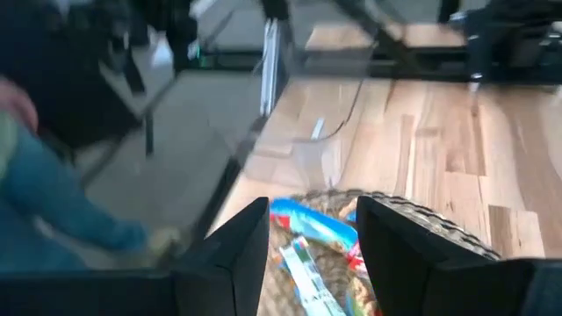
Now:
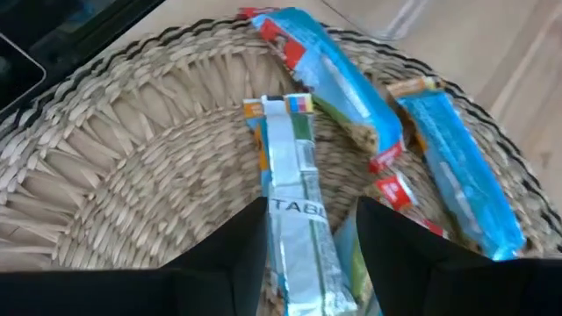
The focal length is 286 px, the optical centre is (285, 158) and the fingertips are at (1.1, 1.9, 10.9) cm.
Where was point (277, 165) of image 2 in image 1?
[298, 281]
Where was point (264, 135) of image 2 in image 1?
[288, 269]
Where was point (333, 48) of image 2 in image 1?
[302, 210]
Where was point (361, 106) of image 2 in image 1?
[327, 232]
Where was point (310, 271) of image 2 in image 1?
out of view
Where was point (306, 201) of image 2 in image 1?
[318, 293]
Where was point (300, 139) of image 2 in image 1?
[305, 262]
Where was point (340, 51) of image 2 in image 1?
[307, 209]
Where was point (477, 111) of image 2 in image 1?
[396, 199]
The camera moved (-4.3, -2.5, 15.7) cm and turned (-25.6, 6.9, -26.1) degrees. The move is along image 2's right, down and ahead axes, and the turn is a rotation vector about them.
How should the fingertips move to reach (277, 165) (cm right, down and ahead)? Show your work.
In image 1: (298, 281)
Lens distortion: small
Corrected for the turn = (298, 281) rotated by (25.6, -6.9, 26.1) degrees = (241, 137)
Disparity in x = 241 - 277 = -36 px
Pixels from centre = 241 - 285 = -44 px
Depth = (focal length * move right - pixels from centre * move ahead) / disparity = (286 * (-4.3) - (-44) * 15.7) / (-36) = (-1229.8 - (-690.8)) / (-36) = -539 / (-36) = 15.0 cm
Right of the camera = (x - centre x) * depth / focal length = (277 - 285) * 15.0 / 286 = -0.4 cm
Down from the camera = (y - centre y) * depth / focal length = (165 - 158) * 15.0 / 286 = 0.4 cm
From the fingertips = (right, down, depth) - fingertips = (-0.4, 0.4, 15.0) - (1.1, 1.9, 10.9) = (-1.5, -1.5, 4.1) cm
Would closing now pinch that exact spot? no
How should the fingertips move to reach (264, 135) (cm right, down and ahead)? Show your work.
In image 1: (288, 269)
Lens distortion: small
Corrected for the turn = (288, 269) rotated by (25.6, -6.9, 26.1) degrees = (236, 124)
Disparity in x = 236 - 264 = -28 px
Pixels from centre = 236 - 285 = -49 px
Depth = (focal length * move right - pixels from centre * move ahead) / disparity = (286 * (-4.3) - (-49) * 15.7) / (-28) = (-1229.8 - (-769.3)) / (-28) = -460.5 / (-28) = 16.4 cm
Right of the camera = (x - centre x) * depth / focal length = (264 - 285) * 16.4 / 286 = -1.2 cm
Down from the camera = (y - centre y) * depth / focal length = (135 - 158) * 16.4 / 286 = -1.3 cm
From the fingertips = (right, down, depth) - fingertips = (-1.2, -1.3, 16.4) - (1.1, 1.9, 10.9) = (-2.3, -3.2, 5.5) cm
Would closing now pinch that exact spot? no
